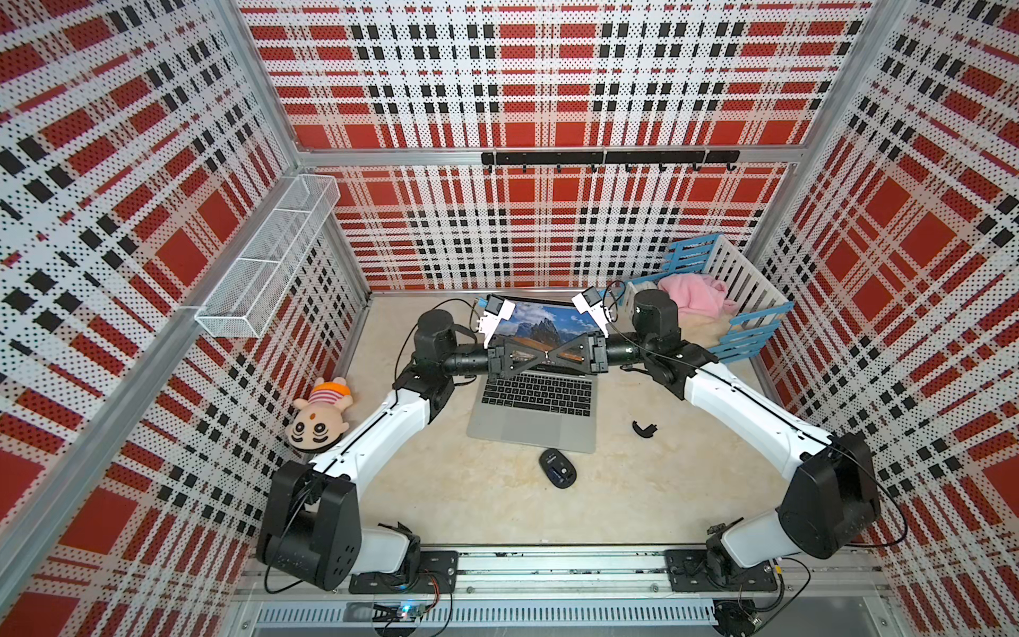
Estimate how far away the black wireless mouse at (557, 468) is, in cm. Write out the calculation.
Opposite edges: (541, 452), (573, 484)
Actual span ≈ 9.6 cm
Span in pixels = √((573 − 541)² + (484 − 452)²) = 45 px
Focal length ≈ 390 px
Depth = focal length × actual span ÷ span in pixels = 390 × 9.6 ÷ 45 = 83.2 cm
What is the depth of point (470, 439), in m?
0.94
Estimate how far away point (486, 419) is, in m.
0.97
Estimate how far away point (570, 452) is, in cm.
90.7
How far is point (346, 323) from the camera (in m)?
1.20
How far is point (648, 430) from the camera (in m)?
0.94
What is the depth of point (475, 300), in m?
0.68
